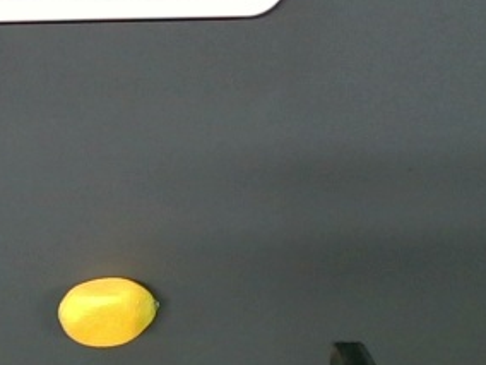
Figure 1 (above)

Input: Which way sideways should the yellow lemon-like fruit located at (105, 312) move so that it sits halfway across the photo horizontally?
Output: right
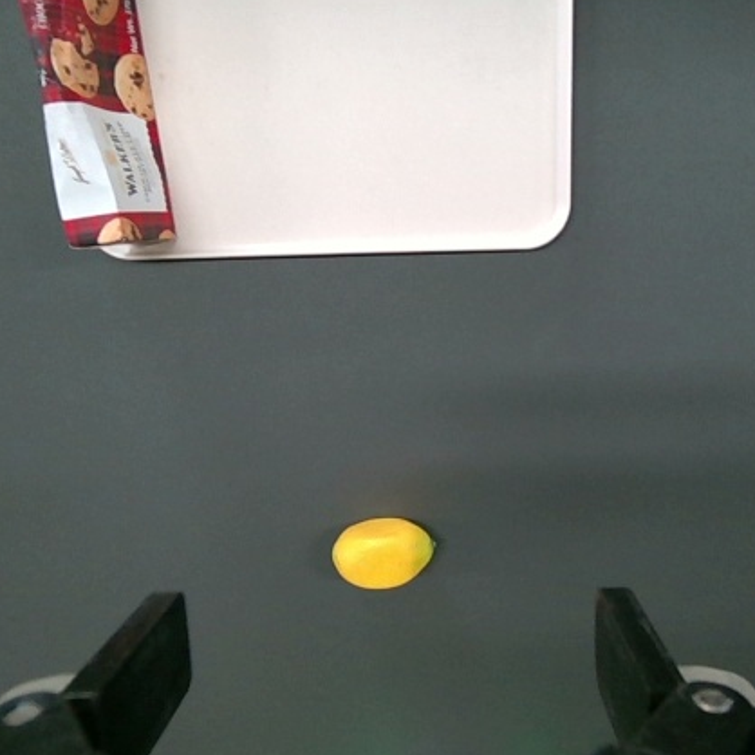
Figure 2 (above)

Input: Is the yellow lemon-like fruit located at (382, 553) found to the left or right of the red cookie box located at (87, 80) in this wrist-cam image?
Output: right
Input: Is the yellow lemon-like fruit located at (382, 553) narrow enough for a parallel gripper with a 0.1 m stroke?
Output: Yes
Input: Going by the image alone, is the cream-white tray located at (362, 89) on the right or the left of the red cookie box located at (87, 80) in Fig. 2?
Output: right
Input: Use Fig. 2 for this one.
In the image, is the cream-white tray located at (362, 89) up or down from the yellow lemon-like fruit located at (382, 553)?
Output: up
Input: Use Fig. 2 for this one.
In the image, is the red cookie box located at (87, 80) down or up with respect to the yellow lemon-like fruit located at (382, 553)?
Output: up
